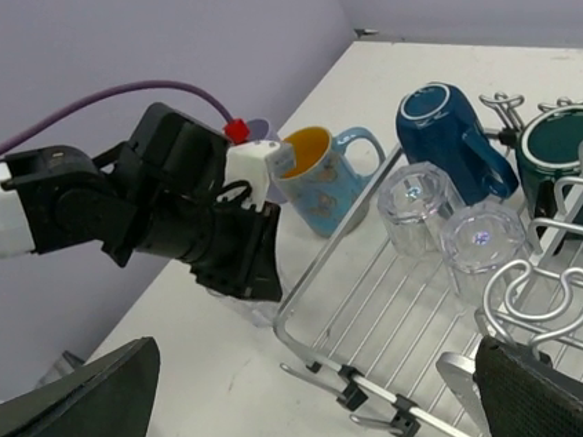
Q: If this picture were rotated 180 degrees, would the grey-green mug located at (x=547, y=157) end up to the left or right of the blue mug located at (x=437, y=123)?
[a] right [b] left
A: b
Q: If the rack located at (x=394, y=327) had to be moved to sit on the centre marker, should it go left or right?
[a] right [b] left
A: b
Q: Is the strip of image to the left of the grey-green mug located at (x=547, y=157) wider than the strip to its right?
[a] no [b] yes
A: b
